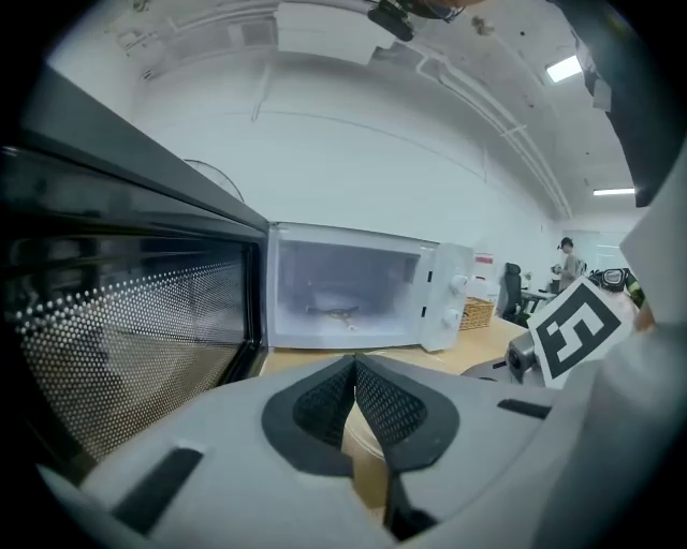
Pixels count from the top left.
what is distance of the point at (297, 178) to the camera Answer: 106.9 centimeters.
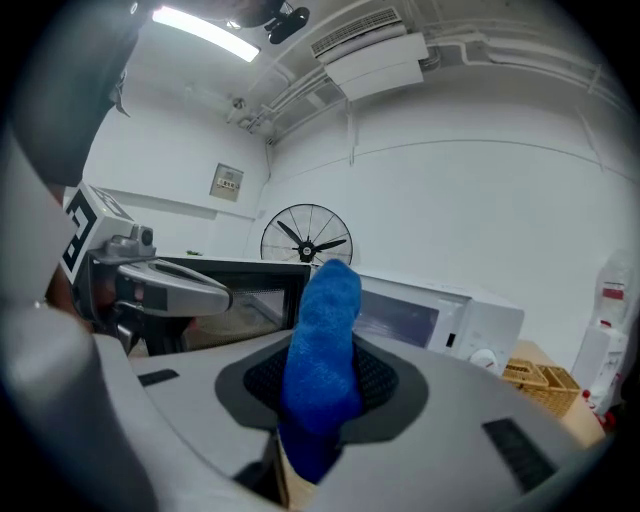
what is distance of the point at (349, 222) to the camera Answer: 141.5 centimeters.
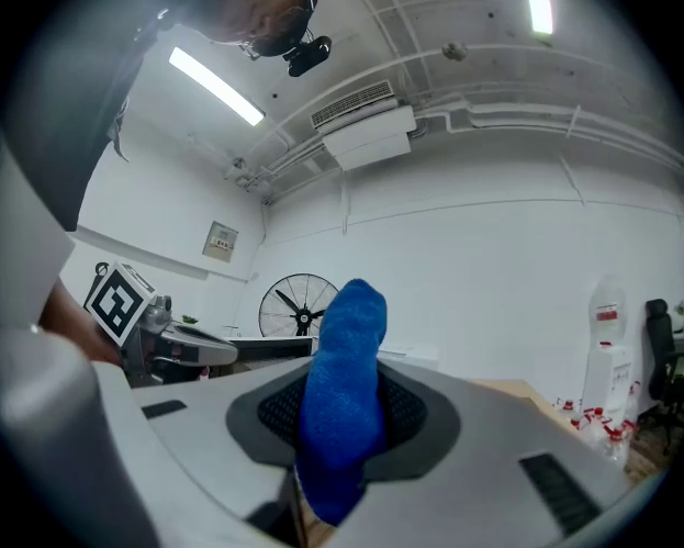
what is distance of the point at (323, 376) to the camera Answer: 7.9 centimeters.
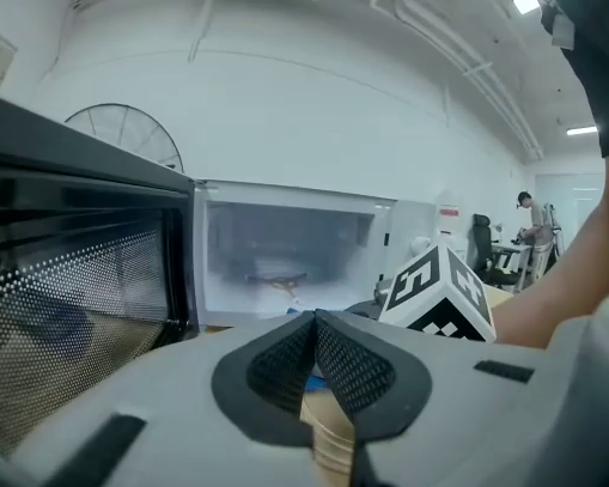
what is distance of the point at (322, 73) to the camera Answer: 103.3 centimeters.
